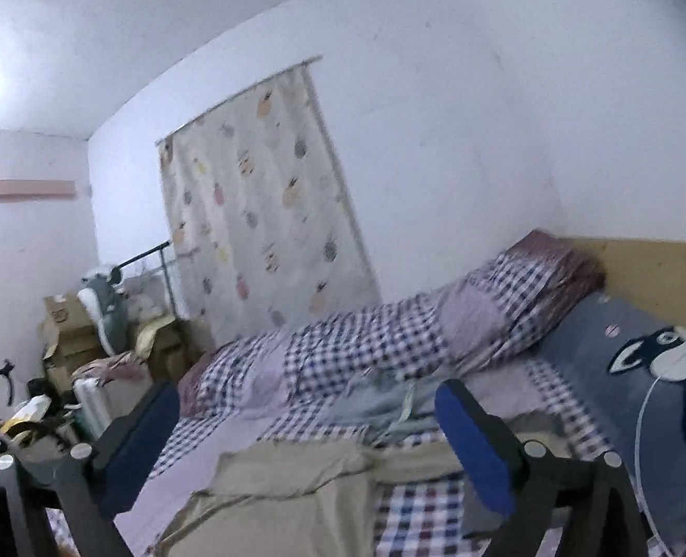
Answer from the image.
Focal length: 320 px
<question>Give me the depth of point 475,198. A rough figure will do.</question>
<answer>1.5 m</answer>
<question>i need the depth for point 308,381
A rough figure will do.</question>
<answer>1.2 m</answer>
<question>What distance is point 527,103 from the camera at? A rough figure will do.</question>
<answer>1.3 m</answer>
